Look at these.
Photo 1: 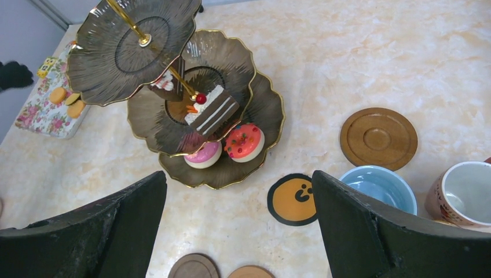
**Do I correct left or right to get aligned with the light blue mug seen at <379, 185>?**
right

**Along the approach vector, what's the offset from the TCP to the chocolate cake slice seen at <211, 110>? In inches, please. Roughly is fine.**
6 inches

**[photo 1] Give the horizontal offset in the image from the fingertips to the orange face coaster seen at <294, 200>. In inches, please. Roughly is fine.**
3 inches to the right

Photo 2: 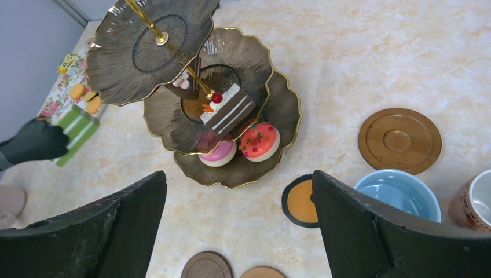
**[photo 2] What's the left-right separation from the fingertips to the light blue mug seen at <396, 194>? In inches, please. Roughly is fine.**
8 inches to the right

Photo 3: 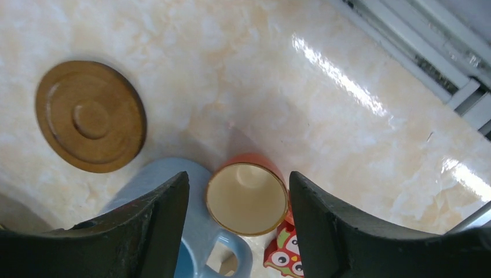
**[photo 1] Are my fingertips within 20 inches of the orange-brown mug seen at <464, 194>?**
yep

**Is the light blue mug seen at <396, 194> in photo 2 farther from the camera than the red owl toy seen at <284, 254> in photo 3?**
yep

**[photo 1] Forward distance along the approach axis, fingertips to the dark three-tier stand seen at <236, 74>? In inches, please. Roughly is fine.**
9 inches

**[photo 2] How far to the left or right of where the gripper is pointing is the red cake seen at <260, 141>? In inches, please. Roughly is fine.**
1 inch to the right

